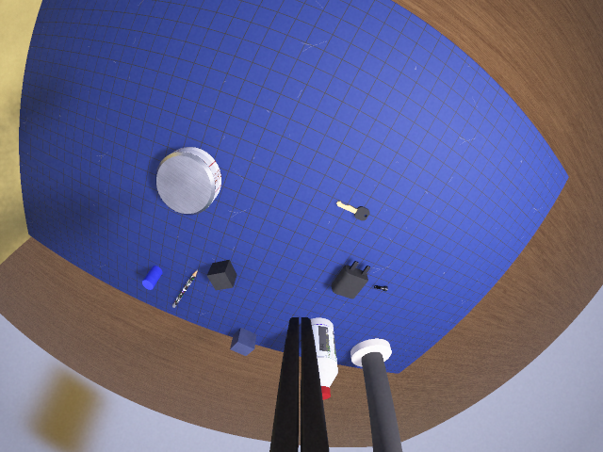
### What's the depth of the key near (357, 212) in this frame?
0.34 metres

### What's the depth of pixel (199, 320) in this frame?
0.47 metres

### What's the depth of the can near (188, 180) in this frame?
0.29 metres

### What's the depth of the bolt near (382, 287) in this frame?
0.41 metres

### What's the depth of the charger near (350, 281) in this frame?
0.38 metres

### What's the depth of pixel (106, 78) in this frame?
0.25 metres

### Give an estimate of the distance between the bottle near (325, 353) and the key near (357, 212).
0.23 metres

### How far does the camera sit from the block near (222, 275)?
0.36 metres

